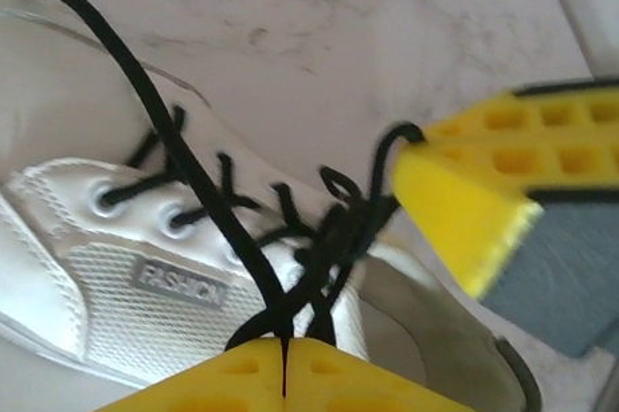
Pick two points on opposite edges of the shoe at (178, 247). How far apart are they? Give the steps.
Actual size ≈ 8.1 cm
Edges: (94, 372), (246, 148)
Size in the image = √((246 − 94)² + (372 − 148)²) = 271 px
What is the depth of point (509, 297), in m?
0.13
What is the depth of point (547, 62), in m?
0.47
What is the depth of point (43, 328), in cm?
14.2
